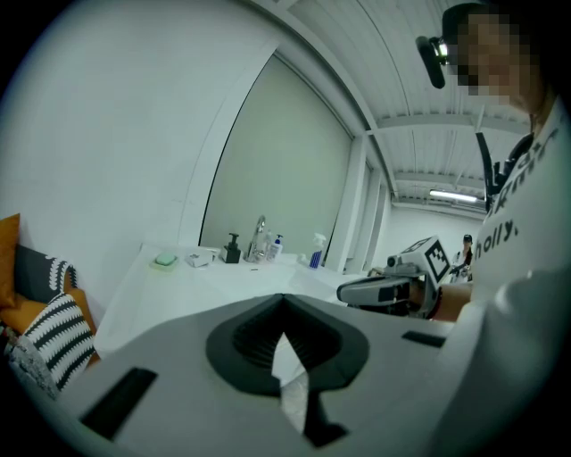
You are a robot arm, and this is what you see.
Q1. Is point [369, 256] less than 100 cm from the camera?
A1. No.

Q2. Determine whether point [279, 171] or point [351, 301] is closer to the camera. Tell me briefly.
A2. Between point [351, 301] and point [279, 171], the nearer to the camera turns out to be point [351, 301].

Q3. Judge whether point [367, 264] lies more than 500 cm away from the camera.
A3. No.

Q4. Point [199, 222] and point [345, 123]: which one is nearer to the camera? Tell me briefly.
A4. Looking at point [199, 222] and point [345, 123], the camera sits closer to point [199, 222].

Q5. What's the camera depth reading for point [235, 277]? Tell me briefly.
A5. The distance between the lens and point [235, 277] is 56.6 cm.

